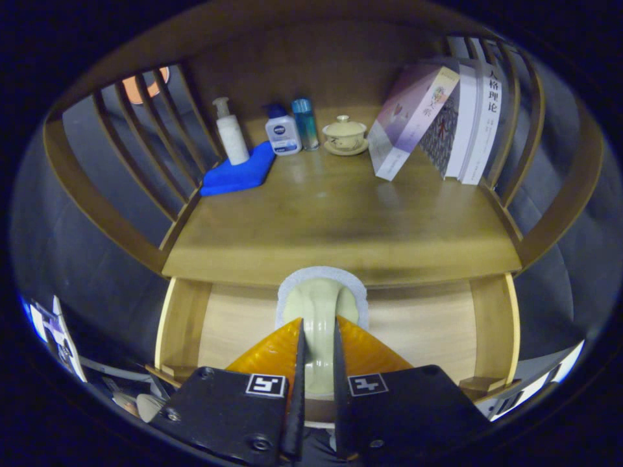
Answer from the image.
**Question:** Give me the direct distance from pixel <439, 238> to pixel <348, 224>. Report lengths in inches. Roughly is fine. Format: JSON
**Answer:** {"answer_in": 5}

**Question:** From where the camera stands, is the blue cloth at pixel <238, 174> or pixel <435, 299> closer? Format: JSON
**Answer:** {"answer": "pixel <435, 299>"}

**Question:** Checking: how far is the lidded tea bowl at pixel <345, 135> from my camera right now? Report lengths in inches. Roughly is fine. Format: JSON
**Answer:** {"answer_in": 13}

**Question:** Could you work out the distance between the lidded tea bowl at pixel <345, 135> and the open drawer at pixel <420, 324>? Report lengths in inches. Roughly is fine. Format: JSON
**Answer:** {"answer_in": 15}

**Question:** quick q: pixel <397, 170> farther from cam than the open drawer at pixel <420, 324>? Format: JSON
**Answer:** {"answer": true}

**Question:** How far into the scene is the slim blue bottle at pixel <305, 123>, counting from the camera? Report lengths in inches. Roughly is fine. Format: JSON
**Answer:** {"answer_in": 14}

